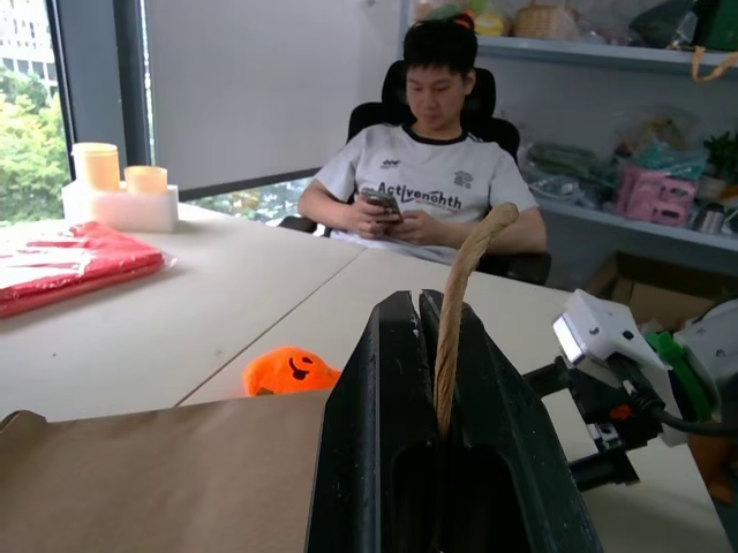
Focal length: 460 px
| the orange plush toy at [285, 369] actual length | 0.069m |
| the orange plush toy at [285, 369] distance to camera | 0.351m |
